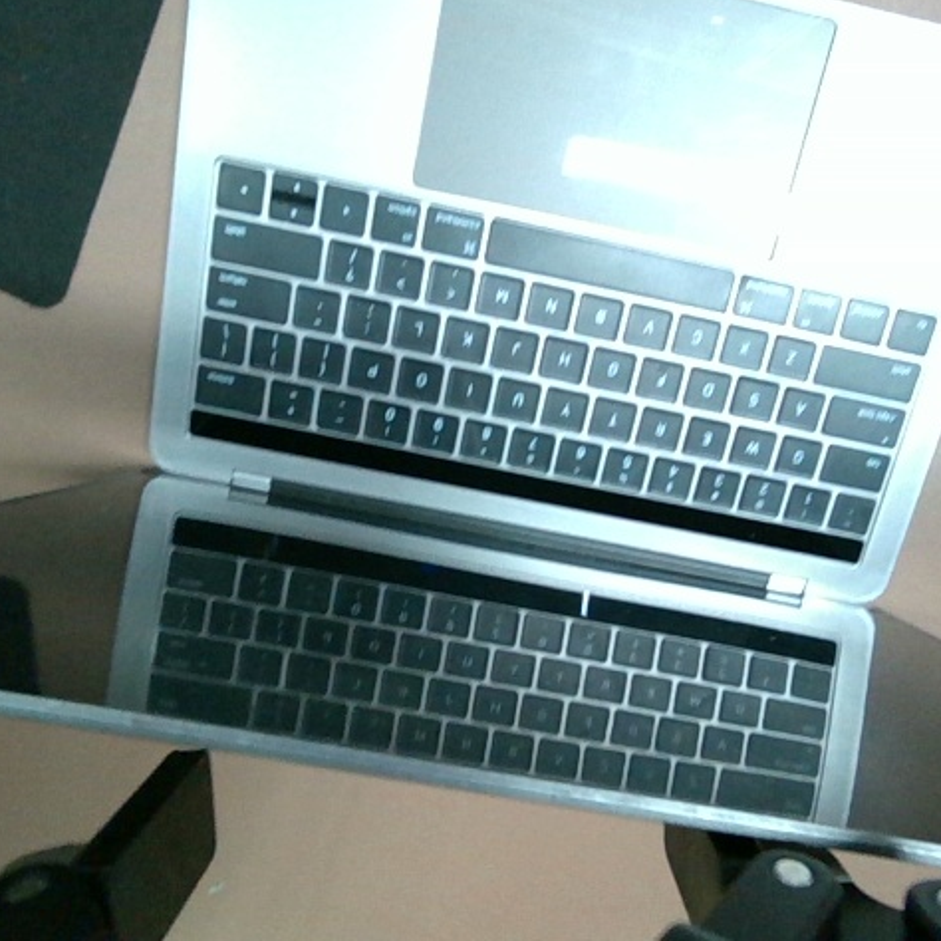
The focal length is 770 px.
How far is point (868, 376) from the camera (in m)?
0.292
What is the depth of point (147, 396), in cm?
30.3
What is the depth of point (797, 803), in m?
0.125
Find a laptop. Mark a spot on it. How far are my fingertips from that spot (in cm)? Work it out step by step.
Where the fingertips would meet: pixel (442, 763), depth ≈ 16.4 cm
Laptop: pixel (574, 304), depth ≈ 28.6 cm
Forward = object depth - fingertip depth = 28.6 - 16.4 = 12.2 cm
Right of the fingertips ≈ 4.2 cm
Down from the fingertips ≈ -12.5 cm
Total distance = √(forward² + right² + down²) = √(12.2² + 4.2² + (-12.5)²) = 18.0 cm
